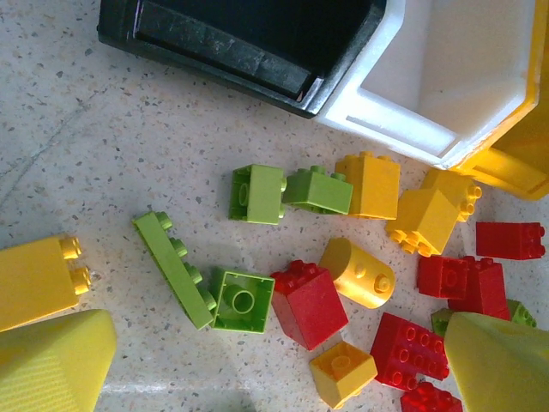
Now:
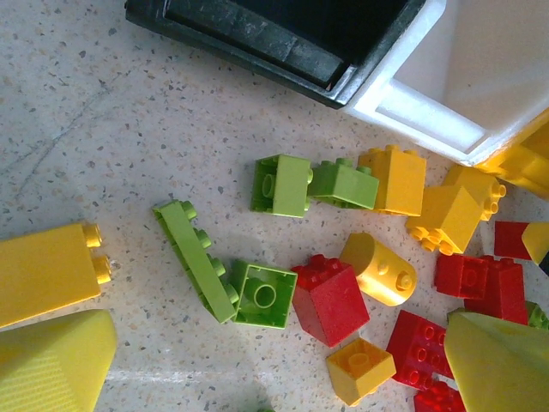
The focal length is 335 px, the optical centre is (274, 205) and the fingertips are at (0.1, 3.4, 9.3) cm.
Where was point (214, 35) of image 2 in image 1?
[184, 53]
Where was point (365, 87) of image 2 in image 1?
[334, 97]
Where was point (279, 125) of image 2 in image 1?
[255, 136]
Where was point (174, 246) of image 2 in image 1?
[153, 256]
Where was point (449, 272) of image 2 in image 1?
[429, 273]
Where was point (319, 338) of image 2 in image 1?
[300, 342]
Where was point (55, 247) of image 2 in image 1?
[32, 260]
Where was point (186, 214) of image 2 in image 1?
[161, 224]
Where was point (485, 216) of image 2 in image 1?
[462, 218]
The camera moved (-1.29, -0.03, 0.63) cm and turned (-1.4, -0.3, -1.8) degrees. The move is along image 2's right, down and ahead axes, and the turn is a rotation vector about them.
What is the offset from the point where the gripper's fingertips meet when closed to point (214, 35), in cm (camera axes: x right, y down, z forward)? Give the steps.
In image 1: (184, 53)
Lens distortion: small
Without the rotation = (184, 53) rotated by (1.4, 0.3, 1.8) degrees = (190, 40)
Parallax in x = 190 - 214 = -24 px
Pixels from centre = 190 - 274 = -84 px
Depth = (focal length * move right - pixels from centre * move ahead) / parallax = (335 * (-1.29) - (-84) * 0.63) / (-24) = (-432.15 - (-52.92)) / (-24) = -379.23 / (-24) = 15.8 cm
Right of the camera = (x - centre x) * depth / focal length = (214 - 274) * 15.8 / 335 = -2.8 cm
Down from the camera = (y - centre y) * depth / focal length = (35 - 205) * 15.8 / 335 = -8.0 cm
Offset = (right, down, depth) - fingertips = (-2.8, -8.0, 15.8) - (0.1, 3.4, 9.3) = (-2.9, -11.4, 6.5) cm
Would the fingertips close on that exact spot? no
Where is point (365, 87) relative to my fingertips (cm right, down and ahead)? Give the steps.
In image 1: (334, 97)
Lens distortion: small
Without the rotation = (334, 97) rotated by (1.4, 0.3, 1.8) degrees = (340, 90)
Parallax in x = 340 - 365 = -25 px
Pixels from centre = 340 - 274 = 66 px
Depth = (focal length * move right - pixels from centre * move ahead) / parallax = (335 * (-1.29) - 66 * 0.63) / (-25) = (-432.15 - 41.58) / (-25) = -473.73 / (-25) = 18.9 cm
Right of the camera = (x - centre x) * depth / focal length = (365 - 274) * 18.9 / 335 = 5.1 cm
Down from the camera = (y - centre y) * depth / focal length = (87 - 205) * 18.9 / 335 = -6.7 cm
Offset = (right, down, depth) - fingertips = (5.1, -6.7, 18.9) - (0.1, 3.4, 9.3) = (5.0, -10.1, 9.6) cm
Would the fingertips close on that exact spot? no
